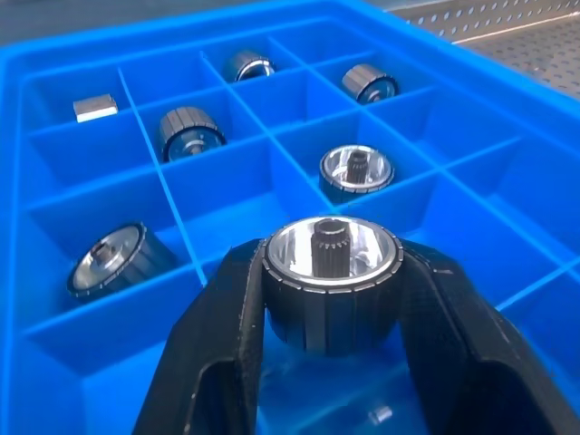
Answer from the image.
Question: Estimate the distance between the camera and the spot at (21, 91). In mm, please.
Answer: 183 mm

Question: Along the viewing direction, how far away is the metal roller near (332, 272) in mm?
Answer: 82 mm

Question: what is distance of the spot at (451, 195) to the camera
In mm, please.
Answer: 143 mm

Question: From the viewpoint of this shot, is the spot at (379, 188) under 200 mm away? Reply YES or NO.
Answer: YES

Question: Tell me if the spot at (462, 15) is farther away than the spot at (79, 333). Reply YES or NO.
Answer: YES

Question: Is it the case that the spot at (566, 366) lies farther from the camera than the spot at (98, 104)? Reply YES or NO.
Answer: NO

